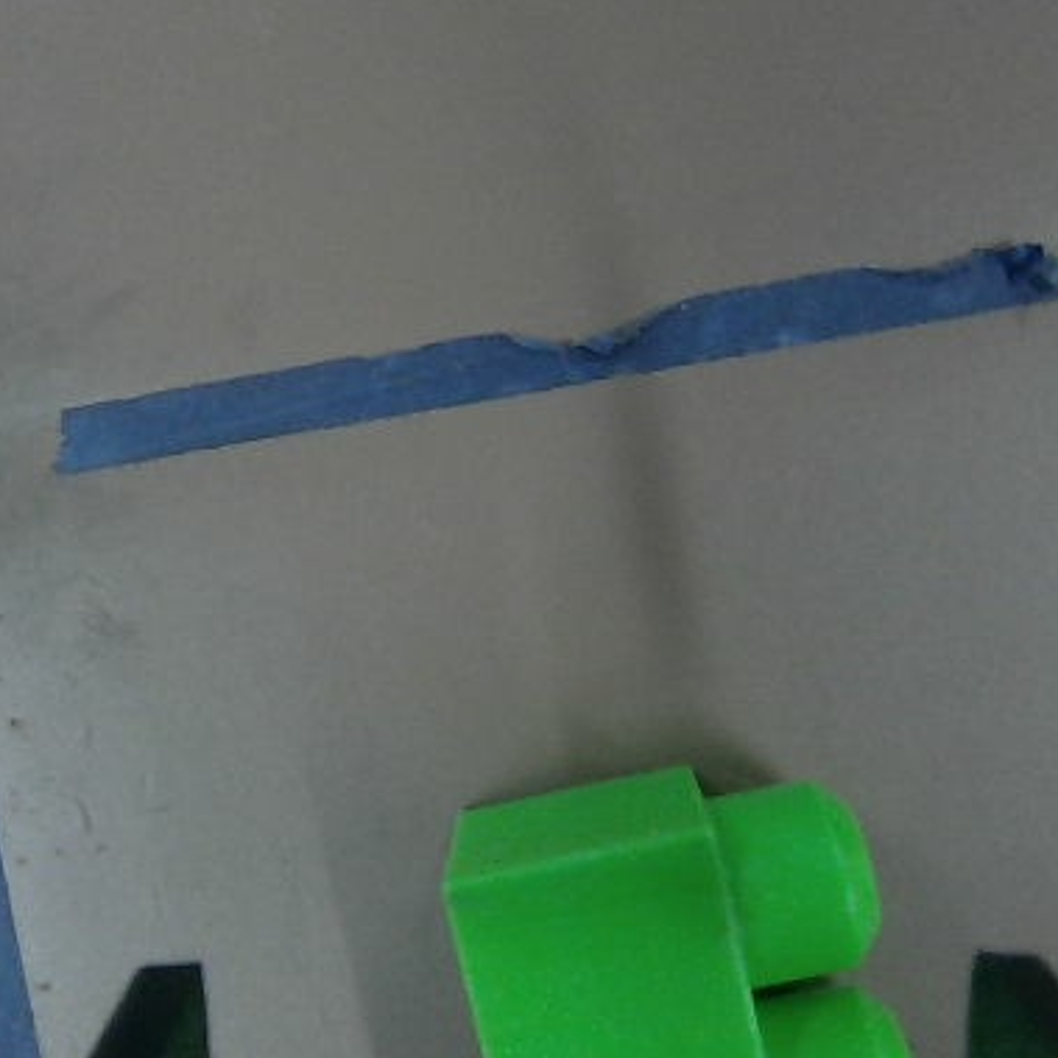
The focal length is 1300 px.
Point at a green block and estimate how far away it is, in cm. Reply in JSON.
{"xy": [632, 917], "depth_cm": 17.4}
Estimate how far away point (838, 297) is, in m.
0.20
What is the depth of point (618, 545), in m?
0.20
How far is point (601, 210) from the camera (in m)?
0.20
